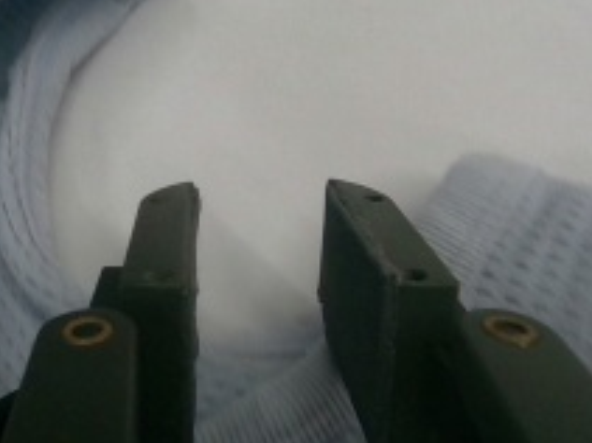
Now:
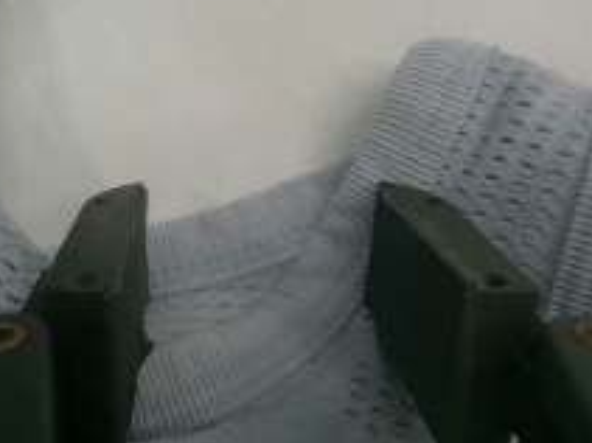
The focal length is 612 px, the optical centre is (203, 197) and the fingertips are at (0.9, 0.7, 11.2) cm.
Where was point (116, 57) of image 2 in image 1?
[183, 171]
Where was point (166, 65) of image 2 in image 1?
[229, 181]
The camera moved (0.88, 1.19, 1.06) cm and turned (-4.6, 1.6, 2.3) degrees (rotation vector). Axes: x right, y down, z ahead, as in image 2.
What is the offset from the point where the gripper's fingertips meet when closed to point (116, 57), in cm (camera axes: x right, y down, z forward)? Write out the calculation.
Same point in image 1: (183, 171)
Lens distortion: small
With the camera's turn undone = (183, 171) rotated by (4.6, -1.6, -2.3) degrees = (164, 123)
Parallax in y = 123 - 57 = 66 px
Pixels from centre = 123 - 197 = -74 px
Depth = (focal length * move down - pixels from centre * move ahead) / parallax = (612 * 1.19 - (-74) * 1.06) / 66 = (728.28 - (-78.44)) / 66 = 806.72 / 66 = 12.2 cm
Right of the camera = (x - centre x) * depth / focal length = (116 - 203) * 12.2 / 612 = -1.7 cm
Down from the camera = (y - centre y) * depth / focal length = (57 - 197) * 12.2 / 612 = -2.8 cm
From the fingertips = (right, down, depth) - fingertips = (-1.7, -2.8, 12.2) - (0.9, 0.7, 11.2) = (-2.6, -3.5, 1.0) cm
Between the fingers? no
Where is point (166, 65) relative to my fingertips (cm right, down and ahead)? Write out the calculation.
Same point in image 1: (229, 181)
Lens distortion: small
With the camera's turn undone = (229, 181) rotated by (4.6, -1.6, -2.3) degrees = (210, 131)
Parallax in y = 131 - 65 = 66 px
Pixels from centre = 131 - 197 = -66 px
Depth = (focal length * move down - pixels from centre * move ahead) / parallax = (612 * 1.19 - (-66) * 1.06) / 66 = (728.28 - (-69.96)) / 66 = 798.24 / 66 = 12.1 cm
Right of the camera = (x - centre x) * depth / focal length = (166 - 203) * 12.1 / 612 = -0.7 cm
Down from the camera = (y - centre y) * depth / focal length = (65 - 197) * 12.1 / 612 = -2.6 cm
From the fingertips = (right, down, depth) - fingertips = (-0.7, -2.6, 12.1) - (0.9, 0.7, 11.2) = (-1.6, -3.3, 0.9) cm
Between the fingers? no
